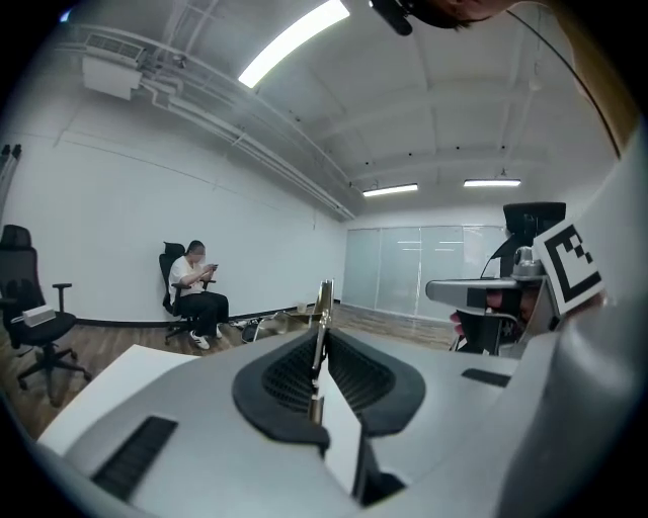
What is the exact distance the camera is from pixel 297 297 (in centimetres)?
357.2

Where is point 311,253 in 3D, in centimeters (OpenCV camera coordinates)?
(-30.3, -8.6, 390.7)

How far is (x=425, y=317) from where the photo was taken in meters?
3.361

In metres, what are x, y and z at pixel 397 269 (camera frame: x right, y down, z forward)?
(2.052, 0.356, 3.964)

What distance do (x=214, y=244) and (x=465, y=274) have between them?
206.18 inches

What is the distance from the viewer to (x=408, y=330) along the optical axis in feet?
9.010

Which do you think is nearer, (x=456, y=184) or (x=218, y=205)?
(x=218, y=205)

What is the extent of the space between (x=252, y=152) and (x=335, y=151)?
81.43 inches

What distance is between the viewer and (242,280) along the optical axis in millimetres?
2442

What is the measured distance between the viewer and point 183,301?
1.275 m

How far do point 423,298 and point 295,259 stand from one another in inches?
133.96

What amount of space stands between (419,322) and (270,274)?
368.6cm

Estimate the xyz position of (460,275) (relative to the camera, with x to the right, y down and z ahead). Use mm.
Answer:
(3374, 468, 3004)

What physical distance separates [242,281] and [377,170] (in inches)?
154.34

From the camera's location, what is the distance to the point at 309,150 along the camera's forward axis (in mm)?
2905

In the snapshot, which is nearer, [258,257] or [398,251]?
[258,257]

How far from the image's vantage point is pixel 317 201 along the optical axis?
4006 mm

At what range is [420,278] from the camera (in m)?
3.579

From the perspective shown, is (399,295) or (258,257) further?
(399,295)

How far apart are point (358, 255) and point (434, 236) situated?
2249 mm

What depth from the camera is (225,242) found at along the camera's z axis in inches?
84.89
